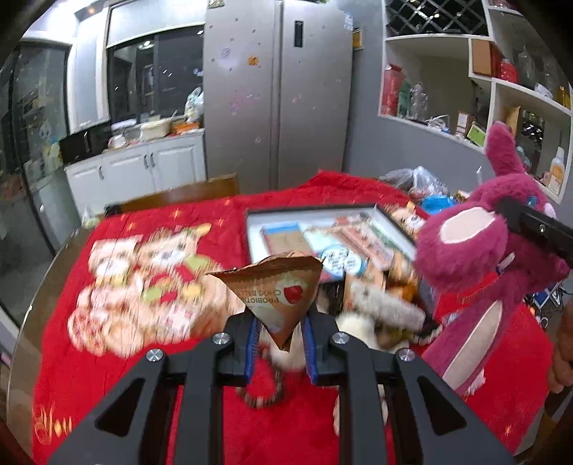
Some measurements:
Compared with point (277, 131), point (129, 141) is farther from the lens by 205 millimetres.
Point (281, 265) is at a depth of 91 millimetres.
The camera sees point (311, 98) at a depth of 1117 millimetres.
